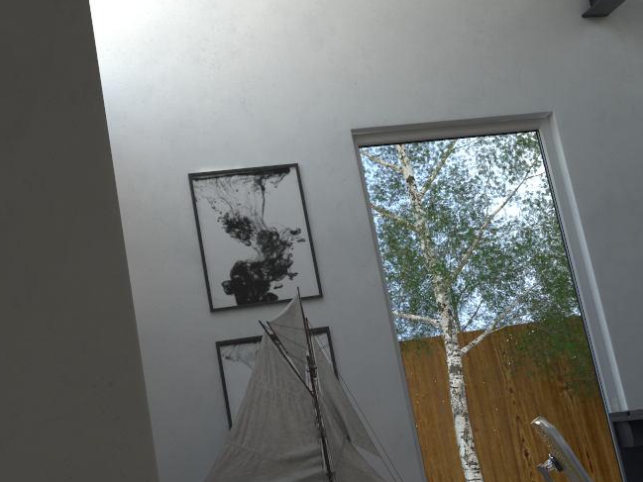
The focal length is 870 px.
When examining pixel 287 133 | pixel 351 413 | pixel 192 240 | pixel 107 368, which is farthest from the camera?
pixel 287 133

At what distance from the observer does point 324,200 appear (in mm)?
3680

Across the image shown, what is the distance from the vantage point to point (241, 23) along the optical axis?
3.79 metres

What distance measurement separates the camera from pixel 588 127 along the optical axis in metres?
4.11

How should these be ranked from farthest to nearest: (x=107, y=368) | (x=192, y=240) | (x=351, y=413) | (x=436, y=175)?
1. (x=436, y=175)
2. (x=192, y=240)
3. (x=351, y=413)
4. (x=107, y=368)

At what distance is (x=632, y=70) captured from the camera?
14.0 feet

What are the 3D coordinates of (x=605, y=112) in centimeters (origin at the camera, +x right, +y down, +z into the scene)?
(131, -59, 416)

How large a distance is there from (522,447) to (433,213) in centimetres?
107

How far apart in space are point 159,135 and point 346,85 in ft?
2.84

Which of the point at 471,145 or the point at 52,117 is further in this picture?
the point at 471,145

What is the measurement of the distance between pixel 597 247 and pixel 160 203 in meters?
1.94

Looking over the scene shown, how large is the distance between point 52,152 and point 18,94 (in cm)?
13

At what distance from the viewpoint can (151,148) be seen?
354cm

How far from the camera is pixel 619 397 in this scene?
3.85 m

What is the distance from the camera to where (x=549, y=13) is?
4216 millimetres

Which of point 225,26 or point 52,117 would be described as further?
point 225,26

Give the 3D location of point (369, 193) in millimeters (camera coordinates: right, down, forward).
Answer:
(204, -208, 3844)

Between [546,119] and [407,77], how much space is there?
70 cm

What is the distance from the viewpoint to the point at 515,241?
156 inches

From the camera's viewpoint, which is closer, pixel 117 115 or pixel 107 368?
pixel 107 368

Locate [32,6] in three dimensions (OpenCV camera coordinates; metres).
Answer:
(-0.56, -0.46, 1.67)

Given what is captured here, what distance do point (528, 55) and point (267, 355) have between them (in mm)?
2048

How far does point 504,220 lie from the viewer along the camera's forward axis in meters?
3.99
